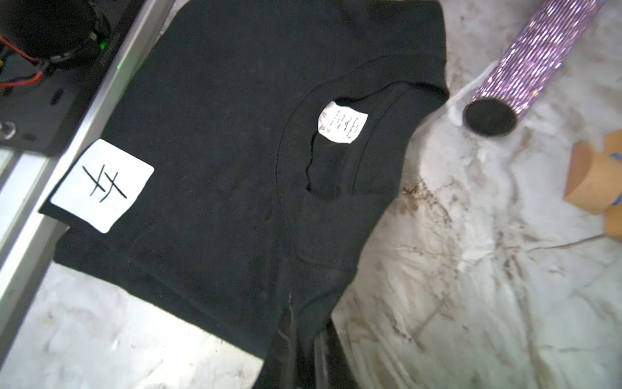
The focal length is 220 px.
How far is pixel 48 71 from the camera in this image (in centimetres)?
17.6

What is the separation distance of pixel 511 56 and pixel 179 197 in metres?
0.271

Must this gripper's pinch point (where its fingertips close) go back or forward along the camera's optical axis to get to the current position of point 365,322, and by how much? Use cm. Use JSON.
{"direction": "forward", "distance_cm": 4.8}

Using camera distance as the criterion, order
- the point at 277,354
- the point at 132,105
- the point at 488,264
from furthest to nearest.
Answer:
the point at 132,105 > the point at 488,264 > the point at 277,354

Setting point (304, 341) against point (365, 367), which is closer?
point (304, 341)

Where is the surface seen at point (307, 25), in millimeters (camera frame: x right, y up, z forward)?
(1, 136, 189)

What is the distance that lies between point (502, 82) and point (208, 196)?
0.228 meters

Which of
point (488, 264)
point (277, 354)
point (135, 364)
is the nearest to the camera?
point (277, 354)

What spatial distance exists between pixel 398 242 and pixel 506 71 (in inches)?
5.77

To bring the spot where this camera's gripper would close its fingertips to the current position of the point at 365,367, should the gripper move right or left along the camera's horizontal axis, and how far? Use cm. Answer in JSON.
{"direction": "right", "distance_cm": 3.6}

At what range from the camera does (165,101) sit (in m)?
0.175

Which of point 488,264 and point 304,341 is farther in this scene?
point 488,264

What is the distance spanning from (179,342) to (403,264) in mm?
155

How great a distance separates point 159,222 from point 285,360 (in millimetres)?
130

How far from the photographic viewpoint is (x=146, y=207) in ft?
0.502

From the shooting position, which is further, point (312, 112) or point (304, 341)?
point (312, 112)

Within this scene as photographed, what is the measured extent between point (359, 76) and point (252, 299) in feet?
0.570

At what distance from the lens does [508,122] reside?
0.525 ft

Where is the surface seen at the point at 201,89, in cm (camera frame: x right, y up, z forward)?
(-8.6, 7.8, 17.6)

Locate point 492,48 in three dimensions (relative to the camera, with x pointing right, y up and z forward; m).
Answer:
(0.181, 0.131, 0.211)

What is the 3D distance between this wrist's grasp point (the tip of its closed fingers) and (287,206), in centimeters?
7.0

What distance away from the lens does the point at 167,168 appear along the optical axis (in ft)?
0.527

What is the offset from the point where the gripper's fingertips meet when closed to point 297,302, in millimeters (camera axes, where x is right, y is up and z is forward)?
(-6, -11, 37)

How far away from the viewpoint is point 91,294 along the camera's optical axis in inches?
5.66

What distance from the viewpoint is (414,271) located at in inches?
6.01

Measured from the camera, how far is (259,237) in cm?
14.6

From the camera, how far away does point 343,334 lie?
0.141 m
